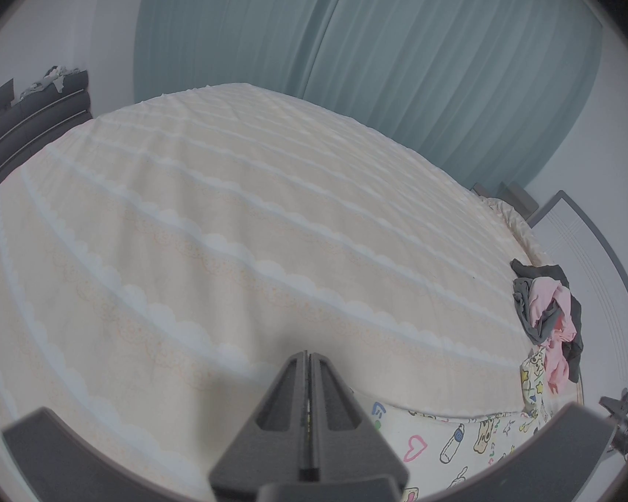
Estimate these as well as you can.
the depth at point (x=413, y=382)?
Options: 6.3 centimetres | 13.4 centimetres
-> 13.4 centimetres
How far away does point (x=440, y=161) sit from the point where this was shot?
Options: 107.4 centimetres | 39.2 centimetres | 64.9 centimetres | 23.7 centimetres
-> 107.4 centimetres
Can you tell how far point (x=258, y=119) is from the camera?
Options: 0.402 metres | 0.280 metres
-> 0.402 metres
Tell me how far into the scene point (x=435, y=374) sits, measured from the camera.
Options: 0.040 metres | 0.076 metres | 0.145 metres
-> 0.145 metres
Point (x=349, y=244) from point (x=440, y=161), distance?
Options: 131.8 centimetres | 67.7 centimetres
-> 131.8 centimetres
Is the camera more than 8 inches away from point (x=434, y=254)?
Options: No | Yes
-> Yes
